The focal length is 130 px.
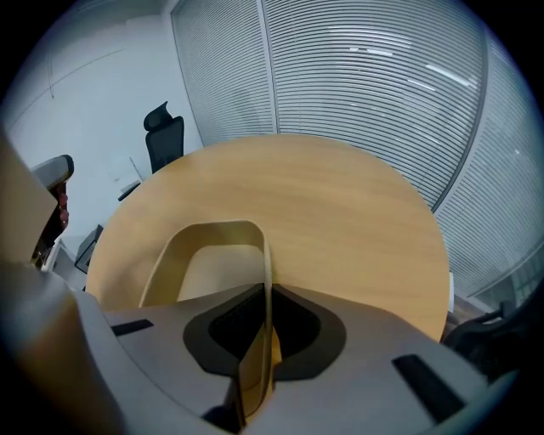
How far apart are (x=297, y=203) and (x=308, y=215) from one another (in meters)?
0.033

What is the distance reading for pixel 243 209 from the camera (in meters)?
0.217

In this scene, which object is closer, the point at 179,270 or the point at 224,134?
the point at 179,270

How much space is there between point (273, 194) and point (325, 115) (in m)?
0.608

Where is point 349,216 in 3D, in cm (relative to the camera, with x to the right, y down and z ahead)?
(12.1, -0.2, 18.2)

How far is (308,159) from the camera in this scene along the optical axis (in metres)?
0.343

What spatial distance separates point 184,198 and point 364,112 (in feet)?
2.507

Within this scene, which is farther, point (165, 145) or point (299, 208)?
point (165, 145)

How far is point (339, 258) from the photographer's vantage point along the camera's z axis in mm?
138

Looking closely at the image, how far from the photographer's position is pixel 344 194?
0.218 m

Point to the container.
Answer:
(212, 256)

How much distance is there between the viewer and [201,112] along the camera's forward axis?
0.976 m

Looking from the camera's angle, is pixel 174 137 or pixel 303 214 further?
pixel 174 137

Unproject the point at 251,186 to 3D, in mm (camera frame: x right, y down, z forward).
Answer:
(-44, -67, 267)

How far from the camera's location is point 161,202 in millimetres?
272

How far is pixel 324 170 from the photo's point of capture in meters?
0.291

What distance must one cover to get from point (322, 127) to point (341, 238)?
0.673 m

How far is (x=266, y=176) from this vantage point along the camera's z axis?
11.51 inches
